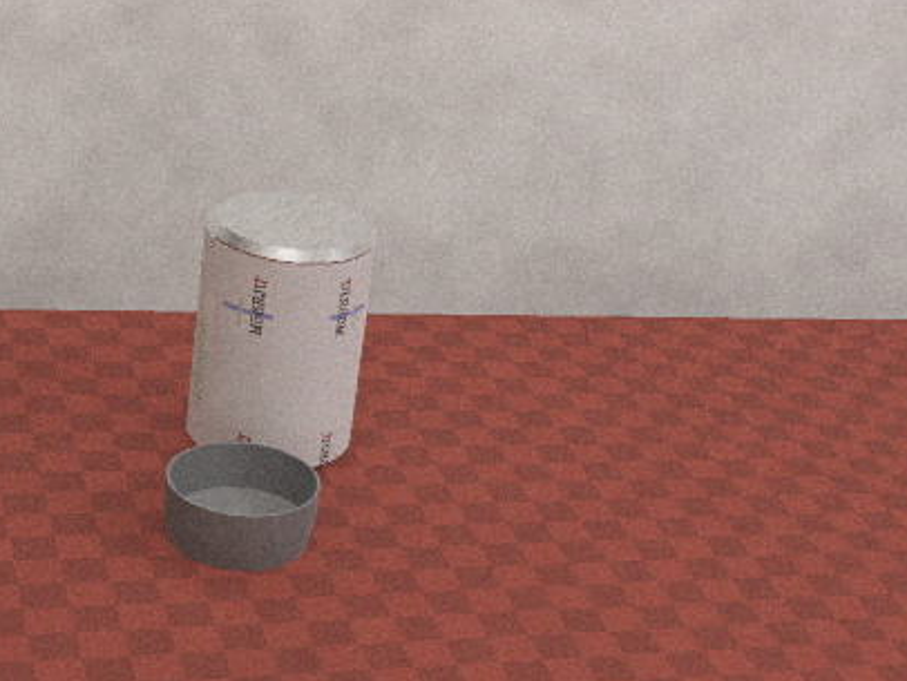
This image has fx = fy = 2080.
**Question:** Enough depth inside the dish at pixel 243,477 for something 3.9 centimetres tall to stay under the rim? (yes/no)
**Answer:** no

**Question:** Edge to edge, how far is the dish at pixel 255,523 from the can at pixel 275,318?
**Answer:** 1.9 centimetres

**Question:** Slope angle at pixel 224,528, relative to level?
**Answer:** 89 degrees

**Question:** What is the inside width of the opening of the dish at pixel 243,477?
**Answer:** 6.1 centimetres

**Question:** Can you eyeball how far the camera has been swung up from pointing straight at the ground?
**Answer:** 65 degrees

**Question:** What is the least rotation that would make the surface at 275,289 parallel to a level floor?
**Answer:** 90 degrees

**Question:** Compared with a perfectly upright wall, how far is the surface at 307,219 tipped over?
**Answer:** 90 degrees

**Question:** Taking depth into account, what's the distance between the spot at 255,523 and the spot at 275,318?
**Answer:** 9.8 centimetres

